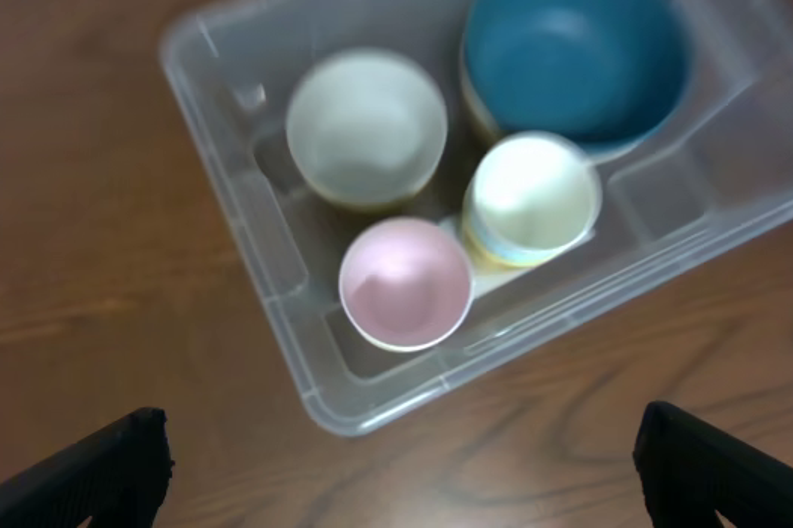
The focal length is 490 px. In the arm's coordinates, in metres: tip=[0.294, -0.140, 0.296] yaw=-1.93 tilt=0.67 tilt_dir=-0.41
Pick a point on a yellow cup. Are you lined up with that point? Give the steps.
Yellow cup: at (532, 196)
Going straight down, the gripper lands at: (377, 385)
Offset right in the image: about 0.108 m
Offset up in the image: about 0.128 m
Image right, in the arm's axes = (cos(yaw), sin(yaw)) = (cos(-1.93), sin(-1.93)) = (-0.352, -0.936)
Image up, in the arm's axes = (-sin(yaw), cos(yaw)) = (0.936, -0.352)
Move = offset right * image right + offset up * image up = 0.108 * (-0.352, -0.936) + 0.128 * (0.936, -0.352) = (0.082, -0.146) m
Target = tip + move = (0.294, -0.140) + (0.082, -0.146) = (0.376, -0.286) m
Distance to move = sqrt(0.082^2 + (-0.146)^2) = 0.167 m
Lined up (within 0.02 m)? 0.167 >= 0.02, so no
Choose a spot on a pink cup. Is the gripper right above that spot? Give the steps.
Pink cup: at (405, 281)
Going straight down, the gripper lands at: (377, 385)
Offset right in the image: about 0.016 m
Offset up in the image: about 0.062 m
Image right, in the arm's axes = (cos(yaw), sin(yaw)) = (cos(-1.93), sin(-1.93)) = (-0.352, -0.936)
Image up, in the arm's axes = (-sin(yaw), cos(yaw)) = (0.936, -0.352)
Move = offset right * image right + offset up * image up = 0.016 * (-0.352, -0.936) + 0.062 * (0.936, -0.352) = (0.052, -0.037) m
Target = tip + move = (0.294, -0.140) + (0.052, -0.037) = (0.346, -0.177) m
Distance to move = sqrt(0.052^2 + (-0.037)^2) = 0.064 m
Lined up (within 0.02 m)? 0.064 >= 0.02, so no
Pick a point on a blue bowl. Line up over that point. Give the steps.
Blue bowl: at (576, 53)
Going straight down, the gripper lands at: (377, 385)
Offset right in the image: about 0.171 m
Offset up in the image: about 0.279 m
Image right, in the arm's axes = (cos(yaw), sin(yaw)) = (cos(-1.93), sin(-1.93)) = (-0.352, -0.936)
Image up, in the arm's axes = (-sin(yaw), cos(yaw)) = (0.936, -0.352)
Move = offset right * image right + offset up * image up = 0.171 * (-0.352, -0.936) + 0.279 * (0.936, -0.352) = (0.201, -0.258) m
Target = tip + move = (0.294, -0.140) + (0.201, -0.258) = (0.495, -0.398) m
Distance to move = sqrt(0.201^2 + (-0.258)^2) = 0.327 m
Already lined up (within 0.02 m)? 0.327 >= 0.02, so no
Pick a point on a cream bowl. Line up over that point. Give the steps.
Cream bowl: at (366, 128)
Going straight down, the gripper lands at: (377, 385)
Offset right in the image: about -0.011 m
Offset up in the image: about 0.208 m
Image right, in the arm's axes = (cos(yaw), sin(yaw)) = (cos(-1.93), sin(-1.93)) = (-0.352, -0.936)
Image up, in the arm's axes = (-sin(yaw), cos(yaw)) = (0.936, -0.352)
Move = offset right * image right + offset up * image up = -0.011 * (-0.352, -0.936) + 0.208 * (0.936, -0.352) = (0.199, -0.063) m
Target = tip + move = (0.294, -0.140) + (0.199, -0.063) = (0.493, -0.203) m
Distance to move = sqrt(0.199^2 + (-0.063)^2) = 0.209 m
Already lined up (within 0.02 m)? 0.209 >= 0.02, so no
